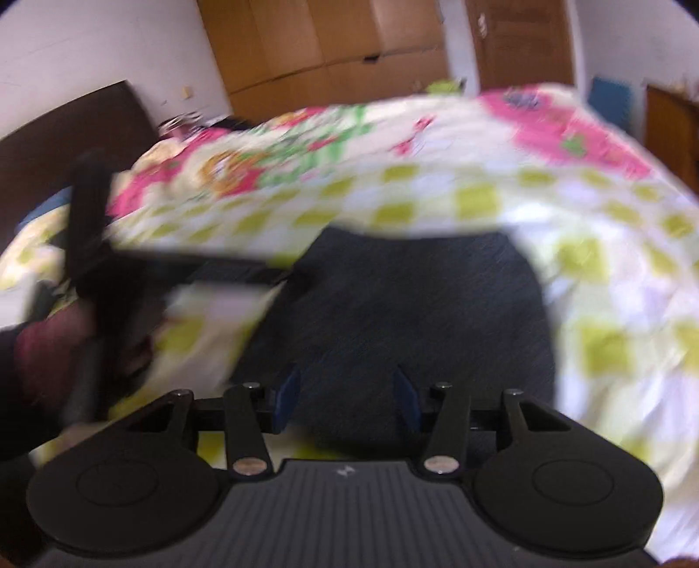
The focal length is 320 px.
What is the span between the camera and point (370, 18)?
1.544 m

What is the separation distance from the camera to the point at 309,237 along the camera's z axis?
0.419 meters

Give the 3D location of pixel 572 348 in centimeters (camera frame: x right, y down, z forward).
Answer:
(17.1, 4.2, 20.1)

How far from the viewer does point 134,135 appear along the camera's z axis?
1275 mm

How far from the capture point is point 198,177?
35.41 inches

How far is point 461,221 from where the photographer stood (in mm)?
358

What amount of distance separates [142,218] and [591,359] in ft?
2.910

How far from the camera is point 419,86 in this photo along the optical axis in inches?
71.16

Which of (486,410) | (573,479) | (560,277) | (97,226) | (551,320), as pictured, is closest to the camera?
(573,479)

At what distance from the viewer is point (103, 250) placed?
150mm

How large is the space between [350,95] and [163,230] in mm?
1909

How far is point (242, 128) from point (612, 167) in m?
1.739

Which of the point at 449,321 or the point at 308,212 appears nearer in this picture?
the point at 449,321

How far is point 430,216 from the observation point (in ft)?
1.274

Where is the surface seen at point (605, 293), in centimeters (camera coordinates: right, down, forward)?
(23.8, 0.0, 23.0)

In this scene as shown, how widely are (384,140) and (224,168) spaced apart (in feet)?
1.481

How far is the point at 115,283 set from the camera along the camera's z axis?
15.7 centimetres

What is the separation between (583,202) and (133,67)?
2.167 m

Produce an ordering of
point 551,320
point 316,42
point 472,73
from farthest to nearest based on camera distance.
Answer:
point 472,73
point 316,42
point 551,320

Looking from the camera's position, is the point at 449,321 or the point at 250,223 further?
the point at 250,223

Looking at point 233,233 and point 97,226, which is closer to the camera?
point 97,226

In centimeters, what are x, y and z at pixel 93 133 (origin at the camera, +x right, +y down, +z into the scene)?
(-117.4, -74.4, 104.4)

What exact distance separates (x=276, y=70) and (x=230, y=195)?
1.901m
